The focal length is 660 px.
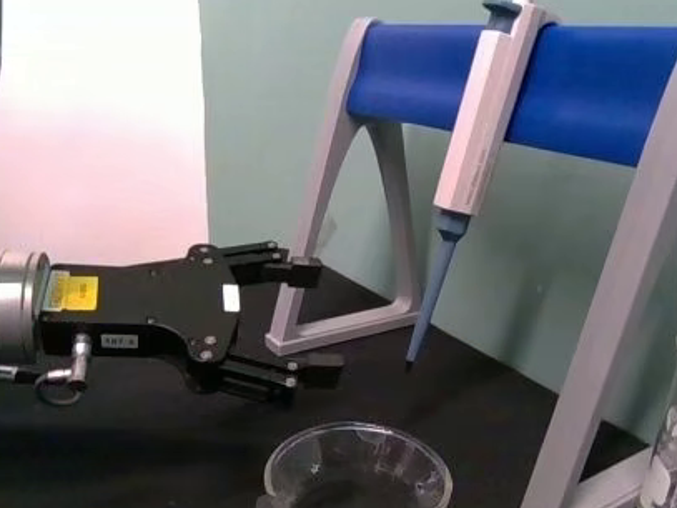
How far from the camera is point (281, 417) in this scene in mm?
461

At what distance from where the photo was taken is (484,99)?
376 millimetres

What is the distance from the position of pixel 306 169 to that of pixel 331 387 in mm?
501

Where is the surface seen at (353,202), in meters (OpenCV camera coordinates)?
(0.016, -0.056, 0.729)

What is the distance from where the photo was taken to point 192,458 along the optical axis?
408mm

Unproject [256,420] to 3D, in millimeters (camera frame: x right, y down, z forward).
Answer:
(-58, 118, 455)

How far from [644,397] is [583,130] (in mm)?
212

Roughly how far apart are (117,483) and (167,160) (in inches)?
28.24

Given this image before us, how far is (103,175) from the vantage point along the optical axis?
990mm

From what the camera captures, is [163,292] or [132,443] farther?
[132,443]

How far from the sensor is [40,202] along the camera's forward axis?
37.82 inches

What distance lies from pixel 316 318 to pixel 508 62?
0.337 metres

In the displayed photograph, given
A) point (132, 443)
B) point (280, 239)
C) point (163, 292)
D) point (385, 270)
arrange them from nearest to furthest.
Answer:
point (163, 292)
point (132, 443)
point (385, 270)
point (280, 239)

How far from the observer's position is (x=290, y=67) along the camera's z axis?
0.797 m

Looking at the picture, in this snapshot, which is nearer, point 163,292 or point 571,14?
point 163,292

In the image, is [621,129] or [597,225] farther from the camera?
[597,225]

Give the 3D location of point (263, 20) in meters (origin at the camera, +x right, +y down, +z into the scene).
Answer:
(-0.094, -0.287, 0.834)

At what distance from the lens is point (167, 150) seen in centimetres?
102.2

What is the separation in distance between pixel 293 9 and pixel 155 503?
1.930 ft

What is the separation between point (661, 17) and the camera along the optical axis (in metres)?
0.419

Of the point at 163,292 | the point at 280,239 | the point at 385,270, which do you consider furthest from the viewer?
the point at 280,239

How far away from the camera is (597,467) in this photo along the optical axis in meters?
0.427

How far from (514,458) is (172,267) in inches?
10.04
